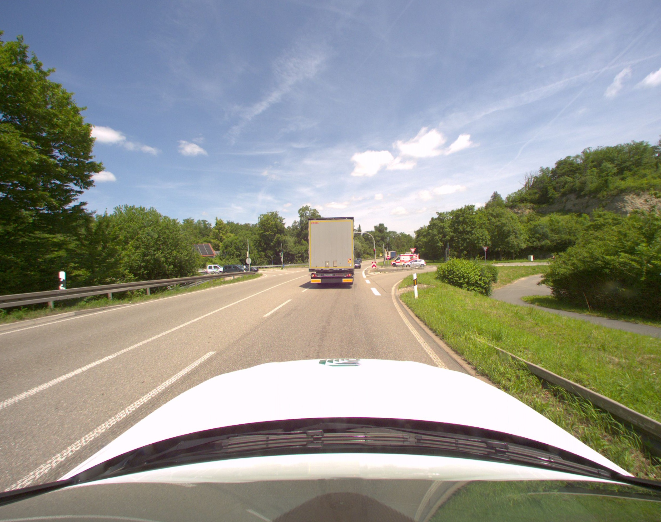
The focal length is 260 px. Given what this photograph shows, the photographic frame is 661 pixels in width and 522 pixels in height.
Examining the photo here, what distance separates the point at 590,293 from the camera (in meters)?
13.3

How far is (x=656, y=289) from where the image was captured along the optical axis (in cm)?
1009

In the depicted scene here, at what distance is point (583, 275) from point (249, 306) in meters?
17.3

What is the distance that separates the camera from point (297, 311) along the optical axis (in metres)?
8.14

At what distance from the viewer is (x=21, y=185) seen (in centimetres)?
894

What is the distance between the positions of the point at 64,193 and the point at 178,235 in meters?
15.3

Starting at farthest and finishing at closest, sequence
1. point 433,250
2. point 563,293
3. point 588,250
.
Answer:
point 433,250
point 563,293
point 588,250

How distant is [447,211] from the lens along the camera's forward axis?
60.8m

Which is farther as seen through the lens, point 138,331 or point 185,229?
point 185,229

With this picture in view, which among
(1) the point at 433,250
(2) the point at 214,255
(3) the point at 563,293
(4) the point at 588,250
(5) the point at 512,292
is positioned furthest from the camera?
(2) the point at 214,255

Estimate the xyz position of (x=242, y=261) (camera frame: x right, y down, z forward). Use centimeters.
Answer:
(-2475, 4, 7227)

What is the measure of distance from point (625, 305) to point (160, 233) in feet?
105

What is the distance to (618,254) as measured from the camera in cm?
1192

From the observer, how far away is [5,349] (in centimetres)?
482

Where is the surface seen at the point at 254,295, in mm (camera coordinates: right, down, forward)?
(-3588, 1617, 12172)

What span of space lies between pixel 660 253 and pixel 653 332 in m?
4.39

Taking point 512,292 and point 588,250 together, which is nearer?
point 588,250

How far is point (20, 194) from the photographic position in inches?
334

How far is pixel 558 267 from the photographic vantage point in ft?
50.7

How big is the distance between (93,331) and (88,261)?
30.1 feet

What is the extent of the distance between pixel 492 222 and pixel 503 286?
116 ft

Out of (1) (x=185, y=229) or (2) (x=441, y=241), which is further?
(2) (x=441, y=241)

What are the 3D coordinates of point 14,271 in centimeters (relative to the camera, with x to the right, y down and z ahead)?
(-1274, 42, 1058)
